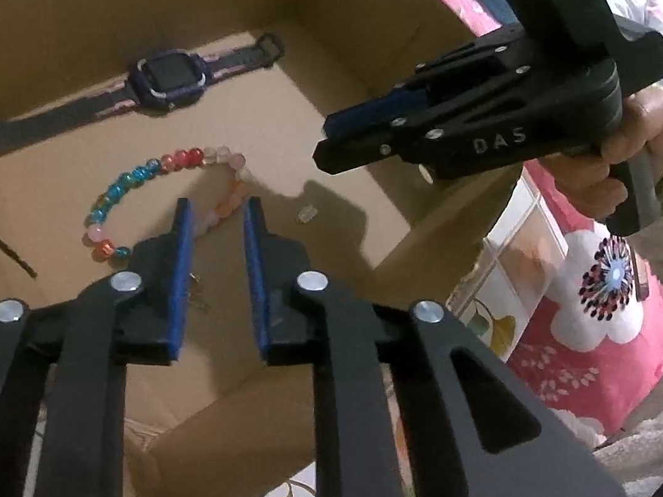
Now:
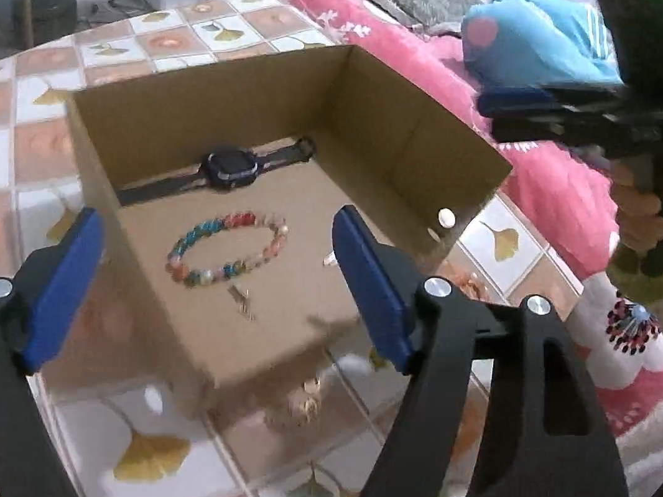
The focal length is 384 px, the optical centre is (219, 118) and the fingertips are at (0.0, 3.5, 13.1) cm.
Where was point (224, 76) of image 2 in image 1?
out of view
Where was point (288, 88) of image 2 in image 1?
out of view
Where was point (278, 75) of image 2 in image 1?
out of view
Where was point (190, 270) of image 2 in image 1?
[116, 245]
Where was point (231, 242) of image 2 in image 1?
[172, 194]
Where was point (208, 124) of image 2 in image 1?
[140, 17]
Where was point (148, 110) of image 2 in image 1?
[58, 0]
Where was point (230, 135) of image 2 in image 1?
[171, 30]
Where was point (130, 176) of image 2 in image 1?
[30, 99]
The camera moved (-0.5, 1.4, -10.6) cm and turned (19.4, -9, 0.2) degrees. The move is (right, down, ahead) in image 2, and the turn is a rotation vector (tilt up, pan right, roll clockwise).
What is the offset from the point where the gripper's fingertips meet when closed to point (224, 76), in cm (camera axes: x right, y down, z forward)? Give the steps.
Match in image 1: out of view, so can't triangulate
Estimated depth ≈ 32.4 cm
Right of the camera = (x - centre x) × depth / focal length = (224 - 219) × 32.4 / 384 = 0.4 cm
Down from the camera = (y - centre y) × depth / focal length = (76 - 118) × 32.4 / 384 = -3.5 cm
From the fingertips = (right, down, depth) - fingertips = (0.4, -3.5, 32.4) - (0.0, 3.5, 13.1) = (0.4, -7.0, 19.3) cm
Is that point where the fingertips would close? no
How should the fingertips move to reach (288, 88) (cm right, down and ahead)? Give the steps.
Match in image 1: out of view, so can't triangulate
Estimated depth ≈ 37.3 cm
Right of the camera ≈ 6.9 cm
Down from the camera ≈ -3.0 cm
From the fingertips = (right, down, depth) - fingertips = (6.9, -3.0, 37.3) - (0.0, 3.5, 13.1) = (6.9, -6.5, 24.2) cm
Is that point where the fingertips would close? no
